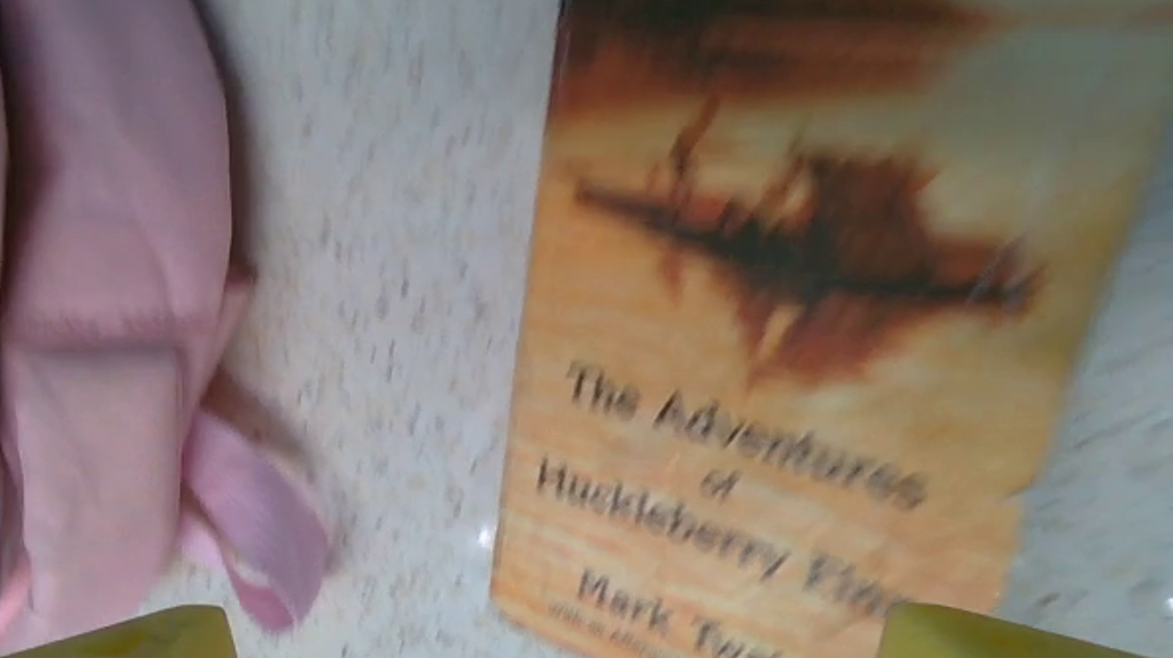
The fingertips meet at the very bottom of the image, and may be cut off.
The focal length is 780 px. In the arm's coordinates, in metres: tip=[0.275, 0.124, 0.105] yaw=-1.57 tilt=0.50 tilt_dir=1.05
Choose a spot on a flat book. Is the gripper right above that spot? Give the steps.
Flat book: at (798, 368)
Going straight down, the gripper lands at: (709, 451)
Gap right in the image ≈ 0.017 m
Gap up in the image ≈ 0.019 m
Image right, in the arm's axes = (cos(yaw), sin(yaw)) = (cos(-1.57), sin(-1.57)) = (0.001, -1.000)
Image up, in the arm's axes = (-sin(yaw), cos(yaw)) = (1.000, 0.001)
Move = gap right × image right + gap up × image up = 0.017 × (0.001, -1.000) + 0.019 × (1.000, 0.001) = (0.019, -0.017) m
New position = tip + move = (0.275, 0.124) + (0.019, -0.017) = (0.294, 0.107) m
Distance to move = √(0.019² + (-0.017)²) = 0.025 m
Lined up (within 0.02 m)? 0.025 ≥ 0.02, so no
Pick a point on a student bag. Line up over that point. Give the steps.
Student bag: at (66, 230)
Going straight down, the gripper lands at: (709, 451)
Gap right in the image ≈ -0.157 m
Gap up in the image ≈ 0.045 m
Image right, in the arm's axes = (cos(yaw), sin(yaw)) = (cos(-1.57), sin(-1.57)) = (0.001, -1.000)
Image up, in the arm's axes = (-sin(yaw), cos(yaw)) = (1.000, 0.001)
Move = gap right × image right + gap up × image up = -0.157 × (0.001, -1.000) + 0.045 × (1.000, 0.001) = (0.045, 0.157) m
New position = tip + move = (0.275, 0.124) + (0.045, 0.157) = (0.320, 0.281) m
Distance to move = √(0.045² + 0.157²) = 0.163 m
Lined up to begin with (within 0.02 m)? 0.163 ≥ 0.02, so no
